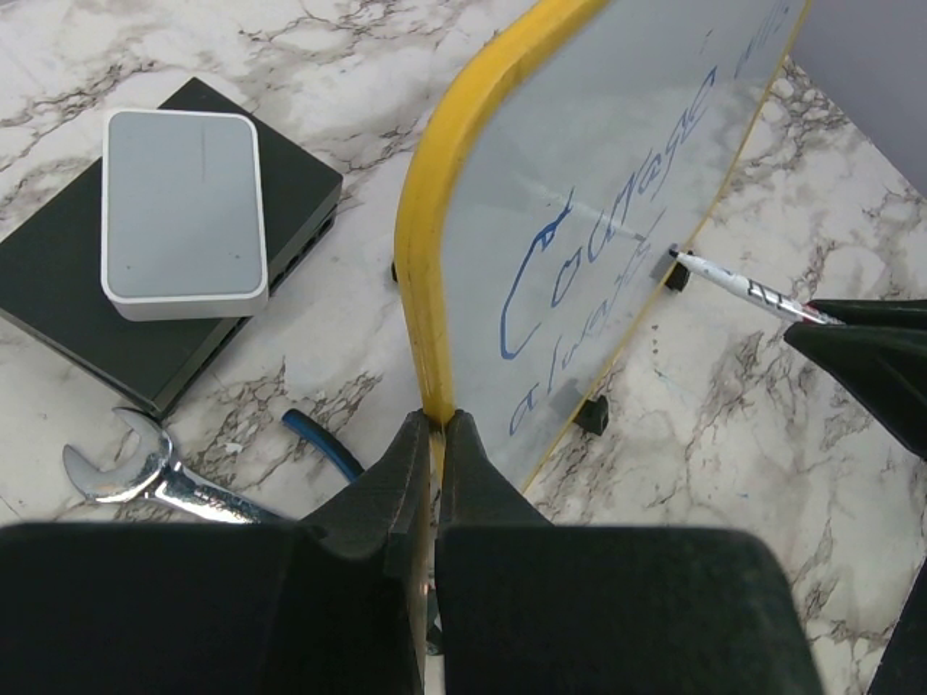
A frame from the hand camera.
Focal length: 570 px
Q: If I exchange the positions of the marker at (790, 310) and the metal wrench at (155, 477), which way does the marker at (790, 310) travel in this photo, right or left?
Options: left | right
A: left
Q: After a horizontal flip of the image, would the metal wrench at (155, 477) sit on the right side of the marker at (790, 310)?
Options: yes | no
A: yes
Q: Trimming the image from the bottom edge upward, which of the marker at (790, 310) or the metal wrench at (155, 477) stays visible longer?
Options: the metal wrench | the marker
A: the marker
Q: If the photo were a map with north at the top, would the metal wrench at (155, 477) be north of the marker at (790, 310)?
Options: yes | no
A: no
